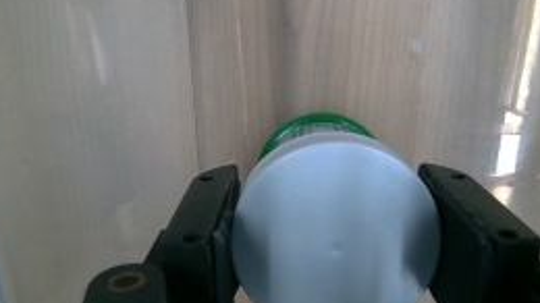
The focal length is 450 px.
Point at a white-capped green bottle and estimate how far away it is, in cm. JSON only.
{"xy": [333, 225], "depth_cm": 8.4}
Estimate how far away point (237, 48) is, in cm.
13.6
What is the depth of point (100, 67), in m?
0.141
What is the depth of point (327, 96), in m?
0.139
